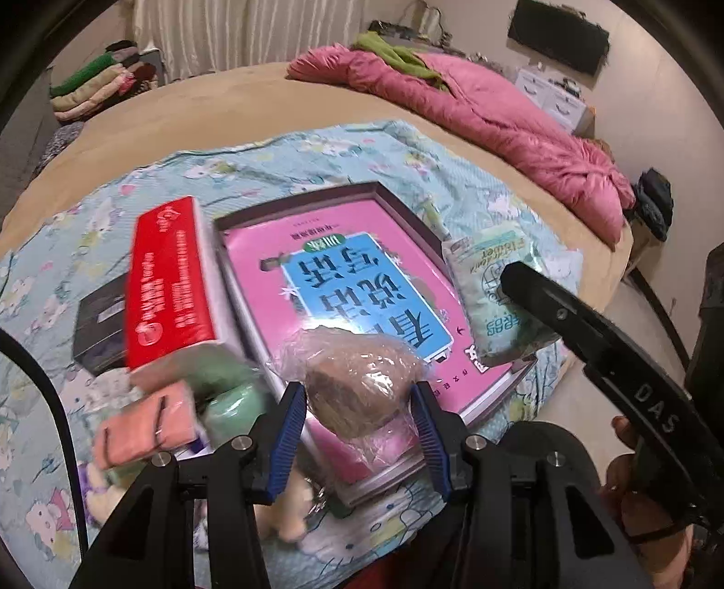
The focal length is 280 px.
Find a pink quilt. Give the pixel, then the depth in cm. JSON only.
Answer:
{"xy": [500, 120], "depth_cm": 59.4}

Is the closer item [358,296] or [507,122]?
[358,296]

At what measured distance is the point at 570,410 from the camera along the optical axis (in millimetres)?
770

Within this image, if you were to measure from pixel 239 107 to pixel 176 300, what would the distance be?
737 millimetres

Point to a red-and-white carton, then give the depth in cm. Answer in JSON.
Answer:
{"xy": [171, 280], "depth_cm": 16.6}

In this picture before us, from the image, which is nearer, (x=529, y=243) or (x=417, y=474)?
(x=529, y=243)

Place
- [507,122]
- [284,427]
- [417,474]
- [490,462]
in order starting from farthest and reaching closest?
[507,122]
[417,474]
[284,427]
[490,462]

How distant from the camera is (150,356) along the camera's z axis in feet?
0.43

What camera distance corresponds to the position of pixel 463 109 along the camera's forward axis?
64.0 centimetres

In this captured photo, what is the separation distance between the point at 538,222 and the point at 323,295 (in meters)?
0.42

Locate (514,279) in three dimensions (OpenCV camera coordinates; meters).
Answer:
(0.074, -0.008, 0.122)

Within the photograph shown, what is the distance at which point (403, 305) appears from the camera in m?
0.28

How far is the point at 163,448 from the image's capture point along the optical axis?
113mm

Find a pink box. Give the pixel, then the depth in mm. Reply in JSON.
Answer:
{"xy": [344, 289], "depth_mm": 282}

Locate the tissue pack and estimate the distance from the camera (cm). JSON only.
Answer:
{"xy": [495, 289], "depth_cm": 13.3}

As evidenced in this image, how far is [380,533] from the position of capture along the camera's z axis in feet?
0.54

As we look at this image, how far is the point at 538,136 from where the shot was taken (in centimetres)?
60.6

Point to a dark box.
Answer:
(98,326)

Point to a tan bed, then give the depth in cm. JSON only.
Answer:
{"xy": [253, 97], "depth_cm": 68.2}

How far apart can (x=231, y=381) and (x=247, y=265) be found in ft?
0.45

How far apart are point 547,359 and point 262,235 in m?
0.37

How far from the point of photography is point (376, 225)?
0.35 meters

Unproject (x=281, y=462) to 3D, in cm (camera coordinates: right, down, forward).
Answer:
(-2.6, 5.2, 7.5)
